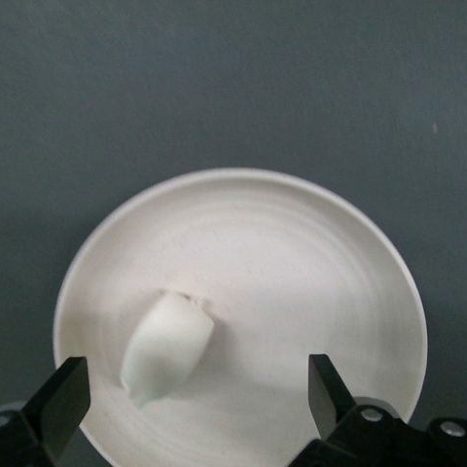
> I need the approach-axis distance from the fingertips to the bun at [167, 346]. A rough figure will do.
Still 2 in.
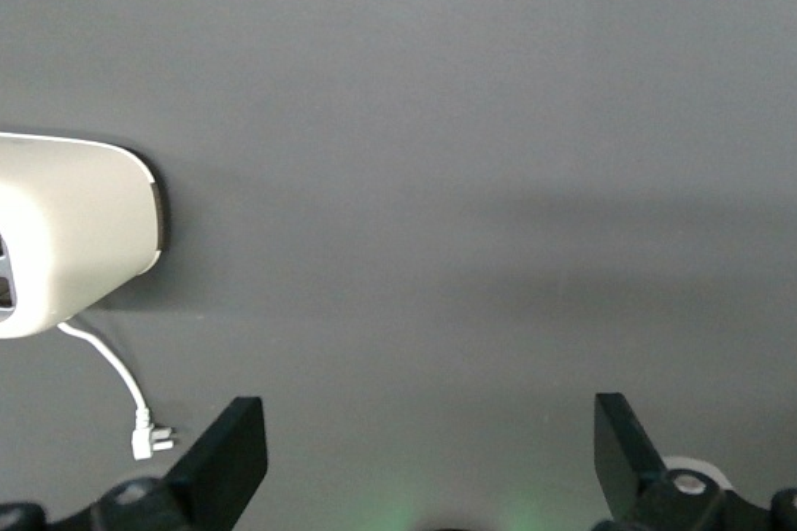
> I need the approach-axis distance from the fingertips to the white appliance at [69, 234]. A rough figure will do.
Still 10 in.
